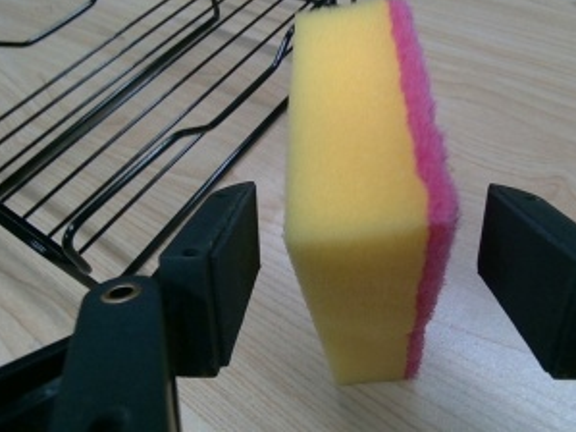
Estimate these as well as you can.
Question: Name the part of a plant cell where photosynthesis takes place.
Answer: The chloroplast

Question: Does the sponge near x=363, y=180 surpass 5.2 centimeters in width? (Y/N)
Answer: N

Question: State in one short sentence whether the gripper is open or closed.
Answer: The gripper is open.

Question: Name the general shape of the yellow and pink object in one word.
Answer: Rectangular

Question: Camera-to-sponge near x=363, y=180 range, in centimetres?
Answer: 7.3

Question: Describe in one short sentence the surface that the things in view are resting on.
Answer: They are resting on a light surface with a wood-grain pattern.

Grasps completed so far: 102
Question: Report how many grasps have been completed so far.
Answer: 102 grasps

